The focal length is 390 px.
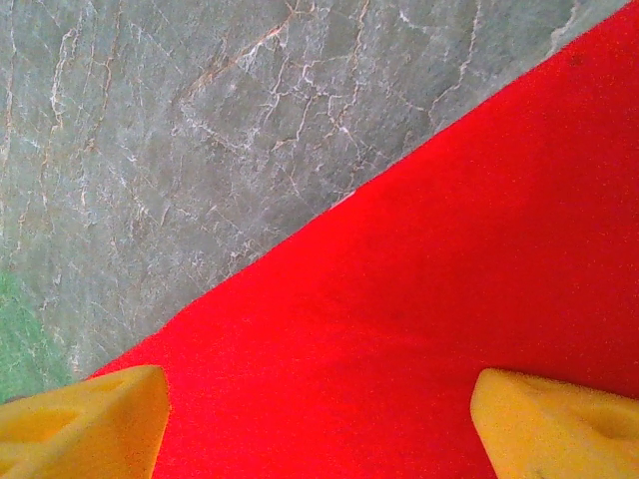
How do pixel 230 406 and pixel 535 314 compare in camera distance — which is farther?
pixel 230 406

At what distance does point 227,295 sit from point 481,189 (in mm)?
84

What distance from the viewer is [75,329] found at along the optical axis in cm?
20.8

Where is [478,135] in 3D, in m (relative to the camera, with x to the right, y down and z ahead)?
(0.031, -0.020, 0.077)

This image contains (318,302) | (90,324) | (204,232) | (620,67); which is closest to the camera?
(620,67)

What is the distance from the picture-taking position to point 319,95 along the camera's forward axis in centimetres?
9.8

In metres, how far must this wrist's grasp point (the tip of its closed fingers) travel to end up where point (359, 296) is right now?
0.023

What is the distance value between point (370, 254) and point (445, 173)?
0.027 meters

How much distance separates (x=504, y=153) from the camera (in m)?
0.075

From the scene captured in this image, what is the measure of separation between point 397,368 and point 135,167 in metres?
0.118

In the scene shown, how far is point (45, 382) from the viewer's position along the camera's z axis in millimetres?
253

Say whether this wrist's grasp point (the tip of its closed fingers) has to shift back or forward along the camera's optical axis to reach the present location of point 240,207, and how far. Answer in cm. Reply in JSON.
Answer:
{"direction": "forward", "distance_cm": 2.9}

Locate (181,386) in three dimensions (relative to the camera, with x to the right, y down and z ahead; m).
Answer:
(-0.056, 0.059, 0.152)

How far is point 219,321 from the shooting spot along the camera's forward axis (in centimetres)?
13.1

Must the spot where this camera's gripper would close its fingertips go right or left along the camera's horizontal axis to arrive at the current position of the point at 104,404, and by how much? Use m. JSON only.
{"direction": "left", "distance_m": 0.040}

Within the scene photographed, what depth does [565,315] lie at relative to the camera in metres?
0.077

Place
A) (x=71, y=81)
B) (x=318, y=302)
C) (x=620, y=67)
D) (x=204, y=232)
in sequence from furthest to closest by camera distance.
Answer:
(x=71, y=81)
(x=204, y=232)
(x=318, y=302)
(x=620, y=67)

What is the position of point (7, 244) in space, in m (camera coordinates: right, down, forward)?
(-0.190, 0.005, 0.232)

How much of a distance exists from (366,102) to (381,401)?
7.8cm

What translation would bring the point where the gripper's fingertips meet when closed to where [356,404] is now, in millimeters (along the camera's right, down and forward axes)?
(9, 13, 18)

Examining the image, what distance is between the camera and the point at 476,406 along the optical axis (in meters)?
0.094

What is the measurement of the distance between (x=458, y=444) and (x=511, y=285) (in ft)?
0.151

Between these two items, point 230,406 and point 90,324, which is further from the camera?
point 90,324

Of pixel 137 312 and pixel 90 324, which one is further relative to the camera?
pixel 90 324

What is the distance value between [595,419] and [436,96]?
6.9cm

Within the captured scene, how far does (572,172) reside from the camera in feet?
0.230

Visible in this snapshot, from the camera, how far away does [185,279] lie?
0.478 ft
